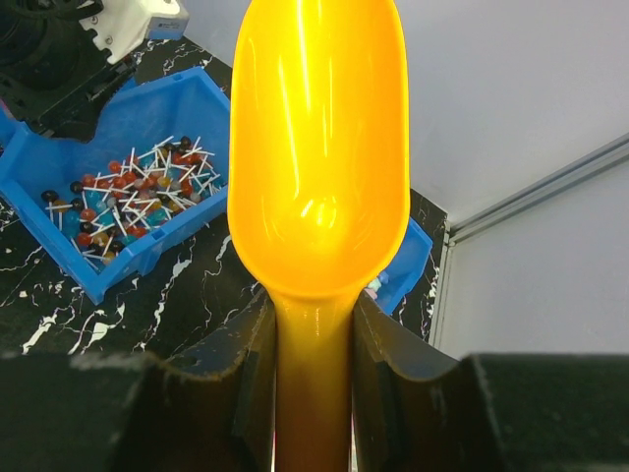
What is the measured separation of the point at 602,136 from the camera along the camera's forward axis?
1.737 feet

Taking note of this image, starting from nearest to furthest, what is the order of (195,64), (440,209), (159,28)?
1. (159,28)
2. (195,64)
3. (440,209)

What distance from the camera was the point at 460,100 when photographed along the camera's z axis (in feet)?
1.82

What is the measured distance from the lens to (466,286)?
674 mm

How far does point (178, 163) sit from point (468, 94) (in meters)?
0.41

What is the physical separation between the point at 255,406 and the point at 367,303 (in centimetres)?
4.8

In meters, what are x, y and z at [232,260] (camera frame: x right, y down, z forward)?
(-0.112, 0.026, 0.501)

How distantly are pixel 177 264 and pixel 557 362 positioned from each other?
0.47m

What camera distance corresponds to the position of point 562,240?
0.55 metres

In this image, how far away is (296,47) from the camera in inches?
4.93

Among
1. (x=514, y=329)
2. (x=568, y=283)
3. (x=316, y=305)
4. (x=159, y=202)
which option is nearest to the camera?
(x=316, y=305)

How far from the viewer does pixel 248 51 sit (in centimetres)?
12.7

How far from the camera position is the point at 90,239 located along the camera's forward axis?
16.51 inches

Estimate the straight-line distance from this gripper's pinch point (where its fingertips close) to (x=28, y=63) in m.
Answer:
0.27

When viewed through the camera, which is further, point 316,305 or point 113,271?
point 113,271

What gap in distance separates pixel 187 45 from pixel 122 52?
354 mm

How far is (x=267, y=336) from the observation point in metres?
0.10

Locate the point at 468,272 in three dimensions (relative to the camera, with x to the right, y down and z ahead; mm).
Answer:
(269, 59, 689)

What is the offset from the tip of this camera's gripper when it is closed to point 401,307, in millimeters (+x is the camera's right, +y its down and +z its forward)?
(133, 87, 461)

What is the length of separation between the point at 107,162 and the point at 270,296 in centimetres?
43.4

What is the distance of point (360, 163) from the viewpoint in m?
0.12

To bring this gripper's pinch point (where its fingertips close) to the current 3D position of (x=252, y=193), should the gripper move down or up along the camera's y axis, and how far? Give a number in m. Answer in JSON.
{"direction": "up", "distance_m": 0.034}

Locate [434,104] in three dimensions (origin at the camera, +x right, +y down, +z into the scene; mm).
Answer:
(174, -203, 574)

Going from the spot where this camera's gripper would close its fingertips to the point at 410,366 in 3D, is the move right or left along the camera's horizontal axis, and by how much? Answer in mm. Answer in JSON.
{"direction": "right", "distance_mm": 19}

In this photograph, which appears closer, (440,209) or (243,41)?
(243,41)

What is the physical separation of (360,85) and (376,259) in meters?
0.06

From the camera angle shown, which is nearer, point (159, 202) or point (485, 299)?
point (159, 202)
